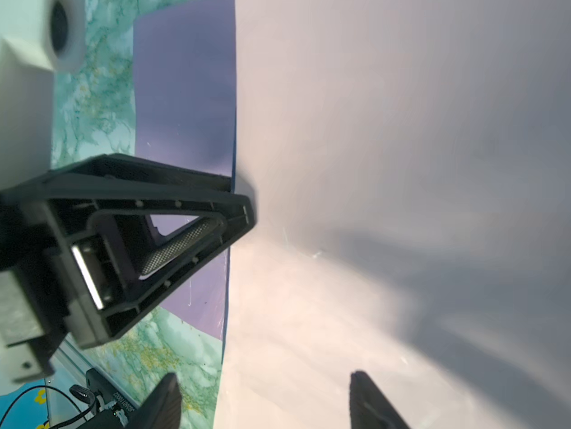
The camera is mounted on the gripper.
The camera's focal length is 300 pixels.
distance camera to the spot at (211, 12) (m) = 0.23
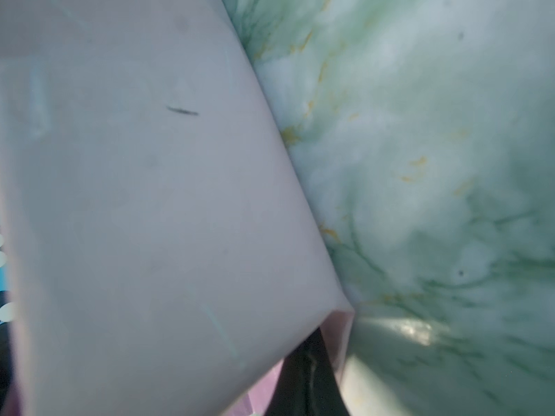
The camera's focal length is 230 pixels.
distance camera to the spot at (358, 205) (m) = 0.08
